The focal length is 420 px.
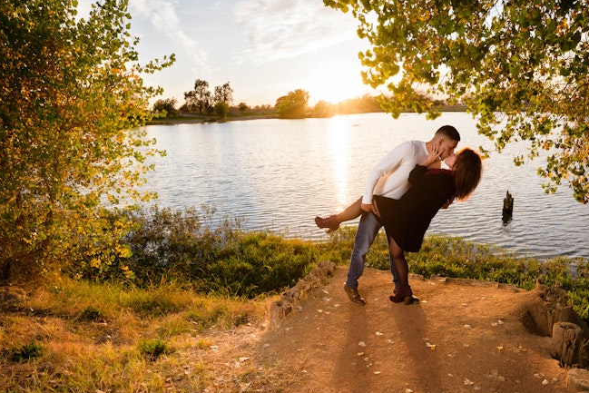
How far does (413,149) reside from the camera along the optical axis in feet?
23.4

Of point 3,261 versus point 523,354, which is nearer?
point 523,354

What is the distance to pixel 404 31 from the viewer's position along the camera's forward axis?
5518 mm

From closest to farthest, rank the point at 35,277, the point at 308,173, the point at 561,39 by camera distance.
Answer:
the point at 561,39 < the point at 35,277 < the point at 308,173

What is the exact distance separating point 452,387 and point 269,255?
12.6m

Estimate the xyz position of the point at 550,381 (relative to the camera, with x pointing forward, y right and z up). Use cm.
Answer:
(539, 358, -258)

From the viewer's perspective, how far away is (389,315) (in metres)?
8.04

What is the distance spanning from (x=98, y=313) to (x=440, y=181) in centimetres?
867

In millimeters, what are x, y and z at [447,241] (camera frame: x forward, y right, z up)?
(18740, 7090, -2104)

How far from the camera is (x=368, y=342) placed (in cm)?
710

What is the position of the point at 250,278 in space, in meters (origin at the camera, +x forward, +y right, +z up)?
(15.95, -1.57, -3.11)

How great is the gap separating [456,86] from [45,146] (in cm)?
879

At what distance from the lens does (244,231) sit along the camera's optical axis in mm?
22231

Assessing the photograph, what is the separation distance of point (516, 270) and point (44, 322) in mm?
14147

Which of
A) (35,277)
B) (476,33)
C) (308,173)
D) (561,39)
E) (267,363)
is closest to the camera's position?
(561,39)

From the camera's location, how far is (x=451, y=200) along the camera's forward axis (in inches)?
289

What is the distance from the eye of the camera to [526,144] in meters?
63.9

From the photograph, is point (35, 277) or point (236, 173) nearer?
point (35, 277)

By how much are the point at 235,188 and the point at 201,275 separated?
19.8 meters

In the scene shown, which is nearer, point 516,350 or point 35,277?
point 516,350

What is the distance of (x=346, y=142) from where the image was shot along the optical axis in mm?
79483

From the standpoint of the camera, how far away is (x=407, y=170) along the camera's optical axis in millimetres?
7142

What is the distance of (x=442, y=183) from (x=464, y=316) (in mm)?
2670
